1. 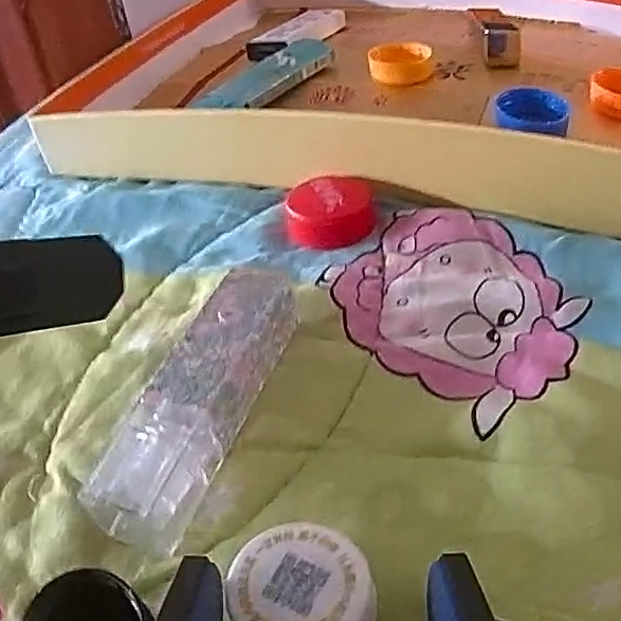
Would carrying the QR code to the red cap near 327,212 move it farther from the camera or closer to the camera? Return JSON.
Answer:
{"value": "farther"}
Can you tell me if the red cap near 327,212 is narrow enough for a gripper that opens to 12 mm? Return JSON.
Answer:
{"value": false}
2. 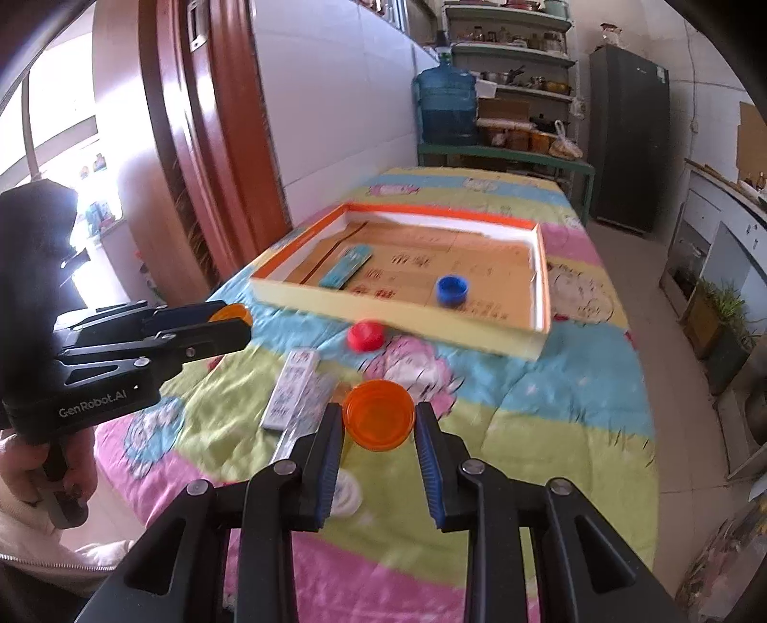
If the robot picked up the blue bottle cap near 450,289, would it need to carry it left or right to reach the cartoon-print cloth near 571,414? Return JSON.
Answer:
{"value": "right"}
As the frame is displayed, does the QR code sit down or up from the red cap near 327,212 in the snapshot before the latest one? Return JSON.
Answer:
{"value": "down"}
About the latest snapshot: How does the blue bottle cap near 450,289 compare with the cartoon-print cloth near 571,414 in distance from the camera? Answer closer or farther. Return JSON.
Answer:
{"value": "farther"}
